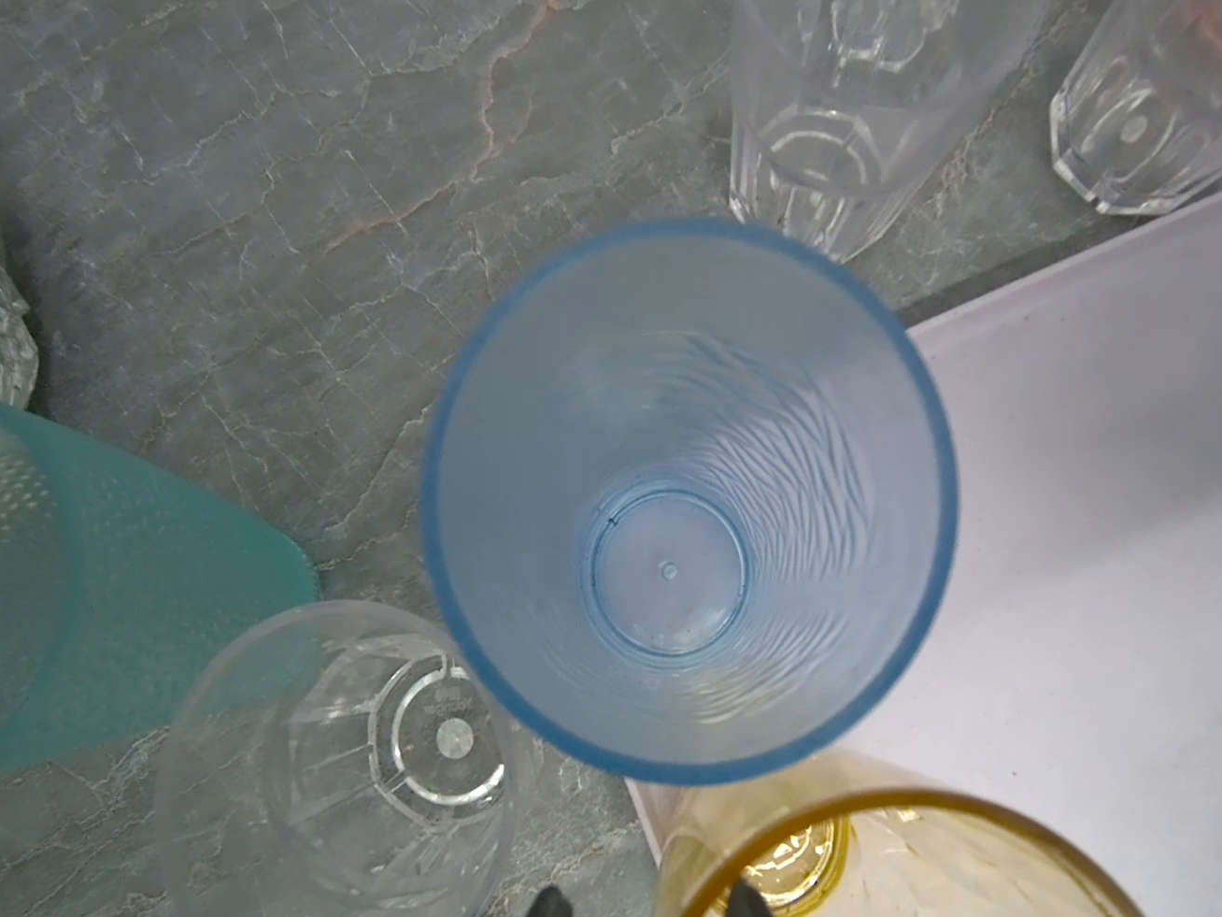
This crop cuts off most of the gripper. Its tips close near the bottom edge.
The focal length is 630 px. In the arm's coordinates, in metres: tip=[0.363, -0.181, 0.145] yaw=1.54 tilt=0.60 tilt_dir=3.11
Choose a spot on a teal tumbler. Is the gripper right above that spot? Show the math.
Teal tumbler: at (6, 586)
Where the gripper would land: (652, 906)
Offset right in the picture ≈ -0.137 m
Offset up in the picture ≈ 0.048 m
Picture right, in the arm's axes = (cos(yaw), sin(yaw)) = (cos(1.54), sin(1.54)) = (0.031, 1.000)
Picture up, in the arm's axes = (-sin(yaw), cos(yaw)) = (-1.000, 0.031)
Move = offset right × picture right + offset up × picture up = -0.137 × (0.031, 1.000) + 0.048 × (-1.000, 0.031) = (-0.052, -0.136) m
New position = tip + move = (0.363, -0.181) + (-0.052, -0.136) = (0.311, -0.317) m
Length of the move = √((-0.052)² + (-0.136)²) = 0.146 m
Lined up (within 0.02 m)? 0.146 ≥ 0.02, so no
